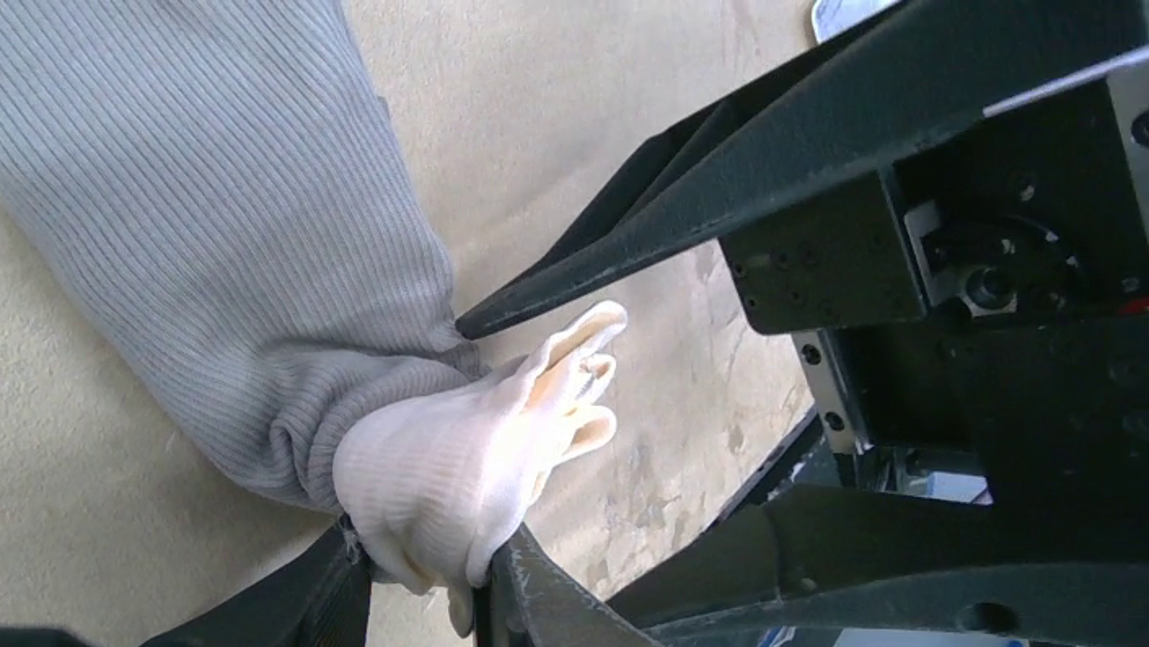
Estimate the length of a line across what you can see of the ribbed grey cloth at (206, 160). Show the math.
True size ≈ 7.2 cm
Endpoints: (60, 278), (353, 43)
Size in the image = sqrt((353 - 60)^2 + (278 - 43)^2) = 376 px
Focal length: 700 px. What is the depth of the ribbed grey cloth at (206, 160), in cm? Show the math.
Depth = focal length * true size / size in the image = 700 * 7.2 / 376 = 13.4 cm
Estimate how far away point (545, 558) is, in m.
0.113
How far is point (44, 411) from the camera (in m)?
0.127
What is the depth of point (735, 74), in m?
0.291
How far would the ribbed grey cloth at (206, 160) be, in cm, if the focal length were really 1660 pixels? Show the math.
Depth = focal length * true size / size in the image = 1660 * 7.2 / 376 = 31.8 cm
